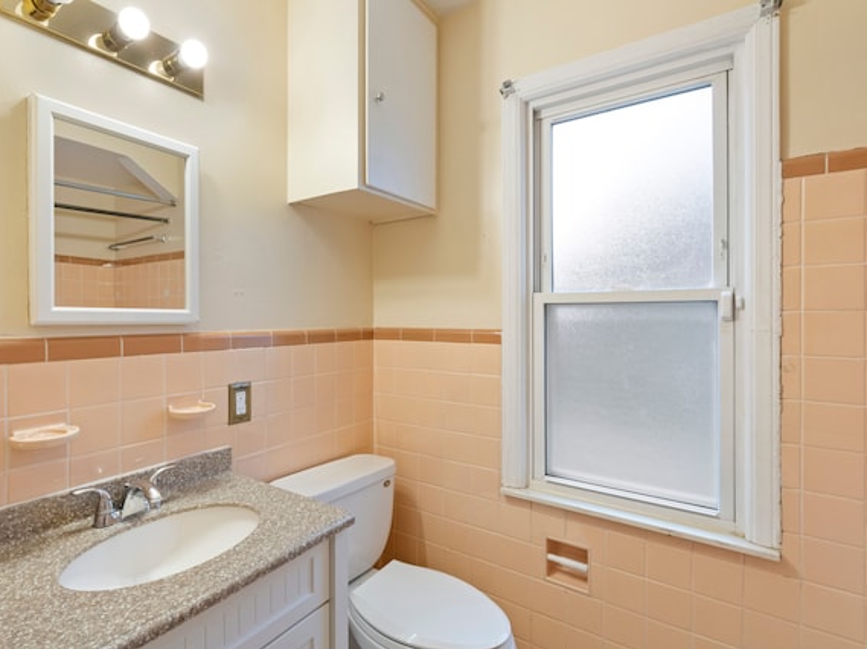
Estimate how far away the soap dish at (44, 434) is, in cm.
95.5
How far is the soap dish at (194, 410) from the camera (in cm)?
122.4
